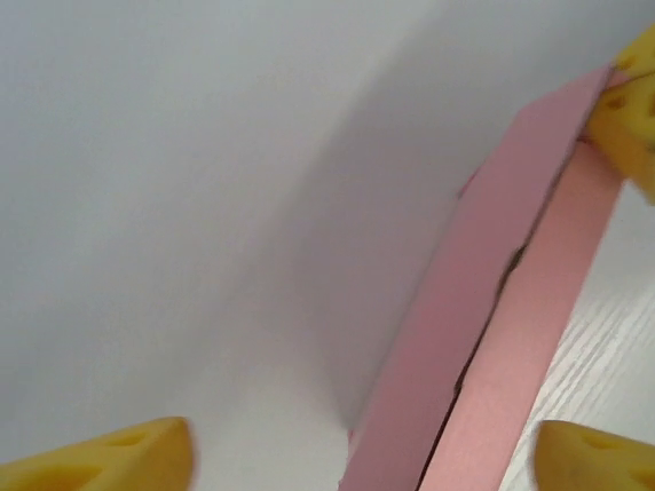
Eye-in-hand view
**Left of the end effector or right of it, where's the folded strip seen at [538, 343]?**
Relative to the gripper, the folded strip seen at [538, 343] is on the right.

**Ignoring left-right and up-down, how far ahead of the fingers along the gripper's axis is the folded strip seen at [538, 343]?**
Along where the gripper points, the separation between its tips and the folded strip seen at [538, 343] is 5.4 centimeters.

